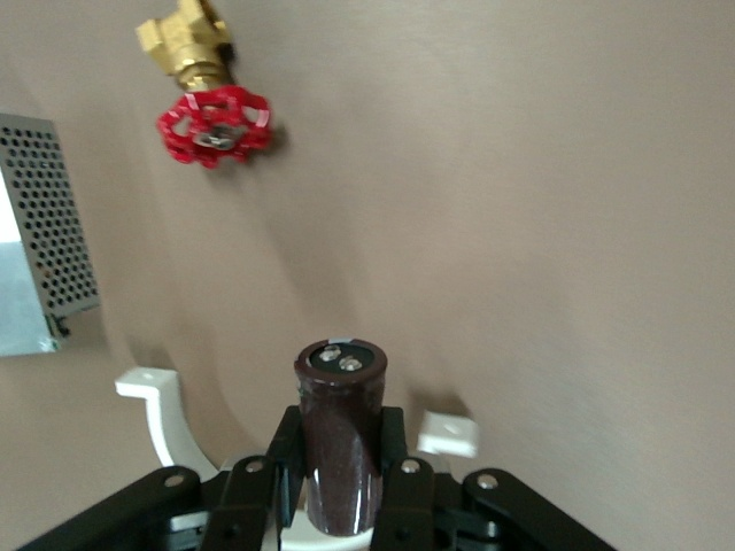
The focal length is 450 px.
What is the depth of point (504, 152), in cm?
21.1
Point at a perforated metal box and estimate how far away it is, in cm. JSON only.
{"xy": [47, 276], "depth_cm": 23.7}
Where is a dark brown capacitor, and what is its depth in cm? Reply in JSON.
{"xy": [340, 372], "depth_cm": 13.8}
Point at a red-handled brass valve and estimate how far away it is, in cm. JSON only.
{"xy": [218, 121], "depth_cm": 18.9}
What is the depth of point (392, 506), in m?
0.097
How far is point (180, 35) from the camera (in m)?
0.202
